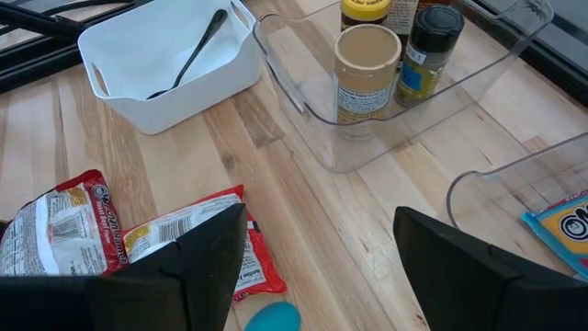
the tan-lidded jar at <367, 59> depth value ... 276 millimeters
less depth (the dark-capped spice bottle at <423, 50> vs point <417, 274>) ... point <417, 274>
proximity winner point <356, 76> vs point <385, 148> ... point <356, 76>
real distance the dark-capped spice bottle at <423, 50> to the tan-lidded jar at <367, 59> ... 62 millimeters
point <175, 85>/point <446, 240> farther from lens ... point <175, 85>
